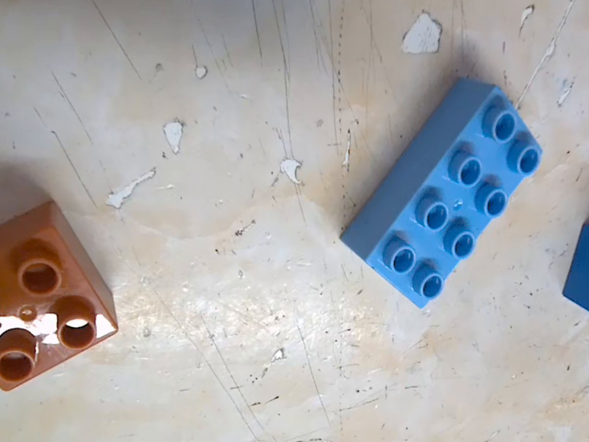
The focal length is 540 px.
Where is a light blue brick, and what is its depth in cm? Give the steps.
Pixel: (473, 152)
Opposite edges: (402, 155), (489, 221)
Span in pixels = √((489 - 402)² + (221 - 155)²) = 109 px
Real span ≈ 3.5 cm
Depth = focal length · real span / span in pixels = 540 · 3.5 / 109 = 17.3 cm
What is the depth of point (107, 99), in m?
0.136
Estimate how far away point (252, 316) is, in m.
0.180
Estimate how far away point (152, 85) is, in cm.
13.9
